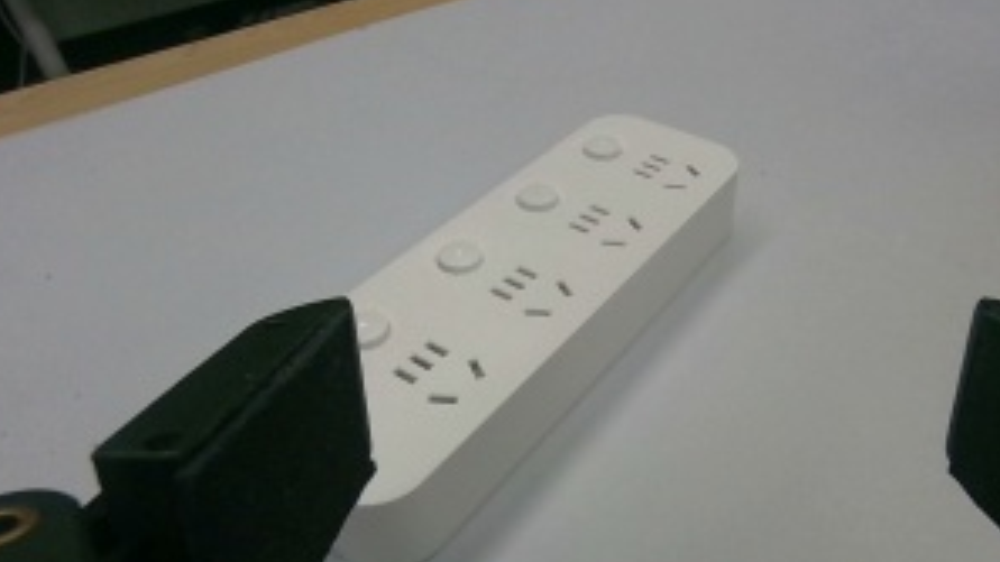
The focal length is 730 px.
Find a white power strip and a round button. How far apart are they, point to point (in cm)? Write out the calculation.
White power strip: pixel (503, 311), depth ≈ 21.9 cm
Round button: pixel (459, 260), depth ≈ 23.2 cm
Offset in the image plane ≈ 2.3 cm
Depth offset = 23.2 - 21.9 = 1.3 cm
Total distance = √(offset in the image plane² + depth offset²) = √(2.3² + 1.3²) = 2.6 cm
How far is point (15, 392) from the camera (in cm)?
23.4
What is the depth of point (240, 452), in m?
0.07
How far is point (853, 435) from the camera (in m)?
0.23
